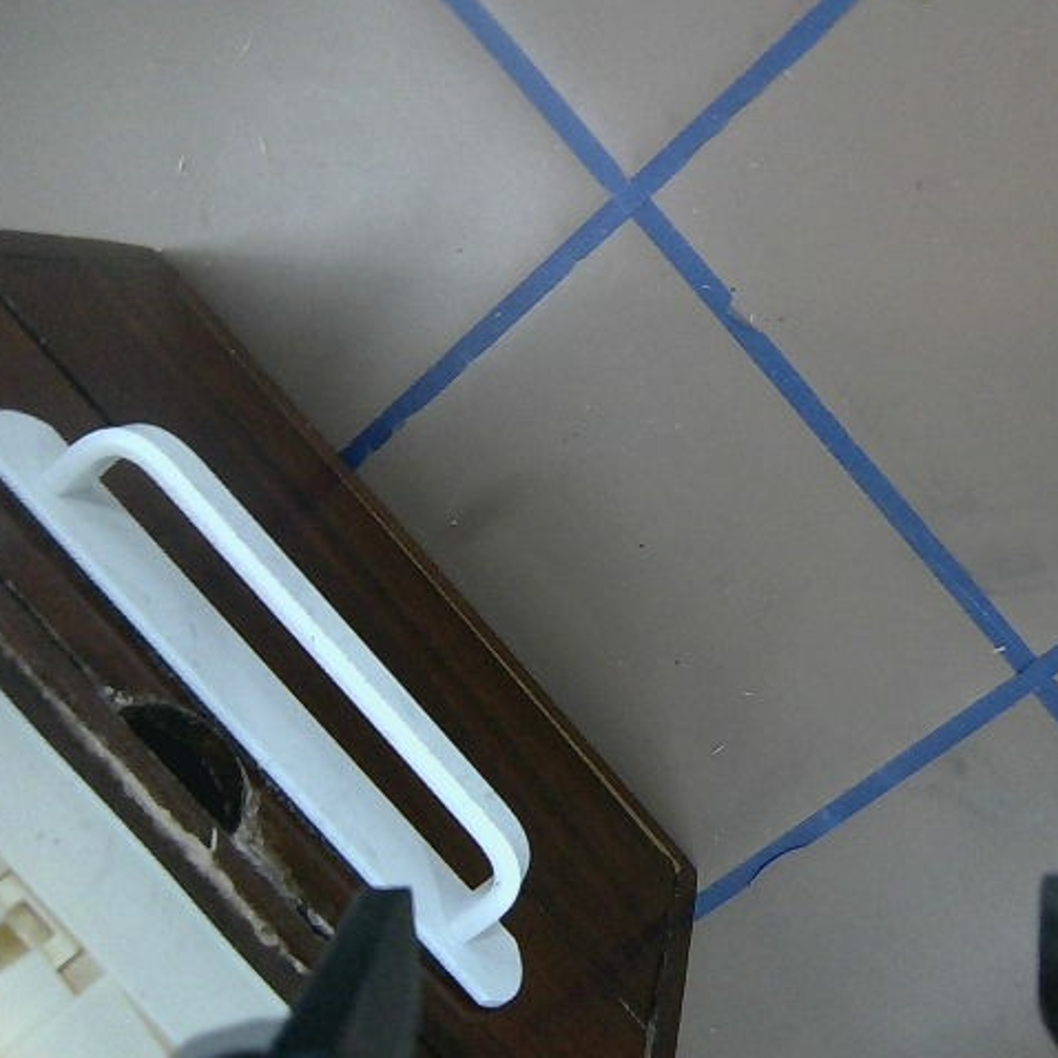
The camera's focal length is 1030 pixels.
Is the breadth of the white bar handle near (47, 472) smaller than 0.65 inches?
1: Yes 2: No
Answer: 2: No
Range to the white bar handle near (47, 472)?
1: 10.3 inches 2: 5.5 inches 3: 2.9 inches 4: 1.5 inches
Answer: 1: 10.3 inches
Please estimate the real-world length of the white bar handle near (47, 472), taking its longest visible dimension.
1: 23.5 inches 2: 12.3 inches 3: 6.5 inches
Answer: 3: 6.5 inches
